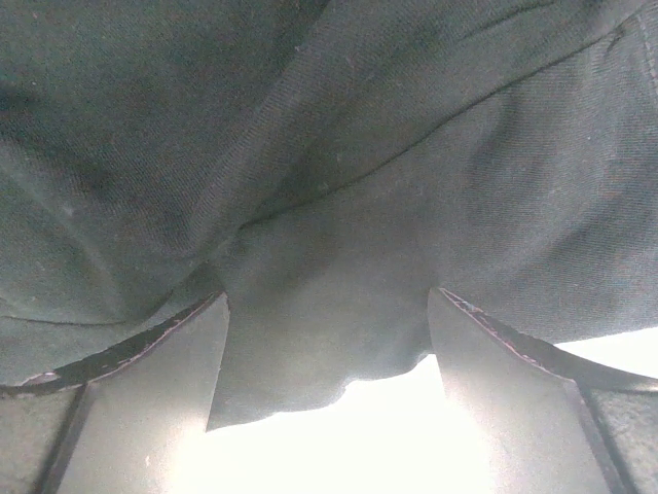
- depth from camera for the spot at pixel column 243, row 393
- ~0.157 m
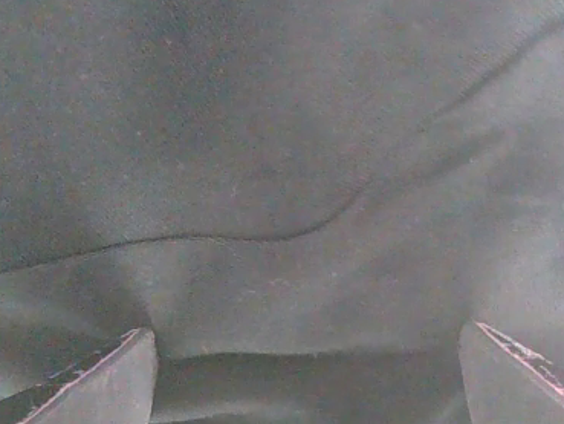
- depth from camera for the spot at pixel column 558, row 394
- ~0.091 m
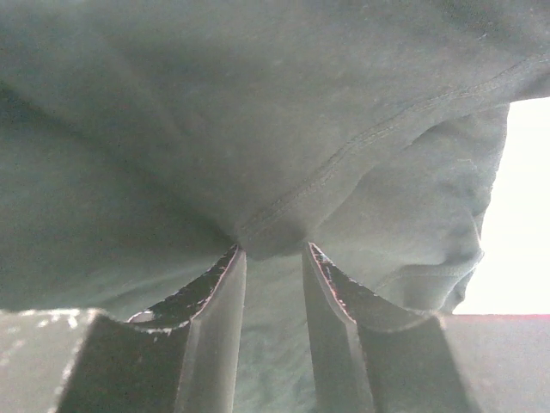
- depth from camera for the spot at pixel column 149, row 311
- ~0.077 m
